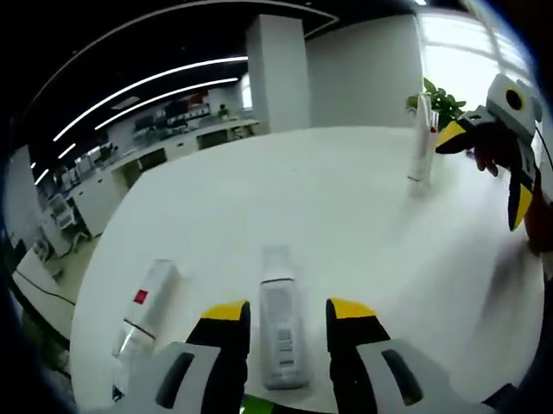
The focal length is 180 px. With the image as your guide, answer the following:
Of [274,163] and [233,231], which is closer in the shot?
[233,231]

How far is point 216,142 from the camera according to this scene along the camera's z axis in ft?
9.26

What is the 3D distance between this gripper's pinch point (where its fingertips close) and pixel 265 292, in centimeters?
1.4

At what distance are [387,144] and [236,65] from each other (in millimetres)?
5161

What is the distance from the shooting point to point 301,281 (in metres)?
0.17

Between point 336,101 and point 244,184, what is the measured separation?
133.18 inches

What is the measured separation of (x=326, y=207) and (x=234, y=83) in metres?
5.38

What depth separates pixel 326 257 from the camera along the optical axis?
189 millimetres

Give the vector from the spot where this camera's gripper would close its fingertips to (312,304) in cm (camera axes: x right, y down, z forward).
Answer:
(2.6, 2.5, 2.1)

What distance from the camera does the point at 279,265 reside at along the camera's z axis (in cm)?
15.1

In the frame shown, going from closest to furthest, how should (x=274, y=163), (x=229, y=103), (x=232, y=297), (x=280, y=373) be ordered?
(x=280, y=373) < (x=232, y=297) < (x=274, y=163) < (x=229, y=103)

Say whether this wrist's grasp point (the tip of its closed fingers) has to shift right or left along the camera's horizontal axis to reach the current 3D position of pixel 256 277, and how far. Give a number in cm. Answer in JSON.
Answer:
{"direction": "left", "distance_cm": 2.7}

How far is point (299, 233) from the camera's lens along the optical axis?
0.743 feet

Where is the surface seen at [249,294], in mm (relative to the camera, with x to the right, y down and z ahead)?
(-34, 72, 158)

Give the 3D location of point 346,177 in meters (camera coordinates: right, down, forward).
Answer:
(0.125, -0.084, 0.360)

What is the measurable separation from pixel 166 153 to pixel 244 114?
3.20 metres

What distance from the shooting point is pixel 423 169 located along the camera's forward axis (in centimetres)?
24.6

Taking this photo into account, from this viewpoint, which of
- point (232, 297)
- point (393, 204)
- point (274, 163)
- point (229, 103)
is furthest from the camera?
point (229, 103)

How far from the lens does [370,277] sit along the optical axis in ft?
0.53

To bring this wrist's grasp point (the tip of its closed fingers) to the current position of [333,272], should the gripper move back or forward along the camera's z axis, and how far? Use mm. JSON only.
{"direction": "forward", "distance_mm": 48}

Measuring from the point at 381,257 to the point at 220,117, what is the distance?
4825mm

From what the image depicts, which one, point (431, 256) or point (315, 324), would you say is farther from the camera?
point (431, 256)

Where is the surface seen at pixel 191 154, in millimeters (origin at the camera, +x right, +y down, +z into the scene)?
(-432, -289, 723)

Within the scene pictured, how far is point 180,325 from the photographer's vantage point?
4.99 inches

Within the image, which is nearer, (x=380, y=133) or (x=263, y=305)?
(x=263, y=305)

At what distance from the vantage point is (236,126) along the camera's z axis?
2118 millimetres

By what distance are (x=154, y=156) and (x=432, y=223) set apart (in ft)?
10.90
